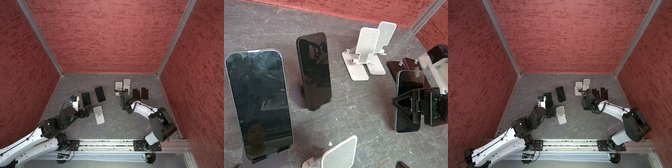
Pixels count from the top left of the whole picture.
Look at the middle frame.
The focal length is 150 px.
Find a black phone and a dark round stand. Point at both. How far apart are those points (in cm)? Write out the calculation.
Black phone: at (258, 103), depth ~ 20.9 cm
Dark round stand: at (265, 165), depth ~ 27.2 cm
Difference across the image ~ 11.3 cm
Depth difference = 27.2 - 20.9 = 6.3 cm
Distance = sqrt(difference across the image**2 + depth difference**2) = sqrt(11.3**2 + 6.3**2) = 12.9 cm
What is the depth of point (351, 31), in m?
0.611
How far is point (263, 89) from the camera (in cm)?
20.9
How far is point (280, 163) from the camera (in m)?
0.281
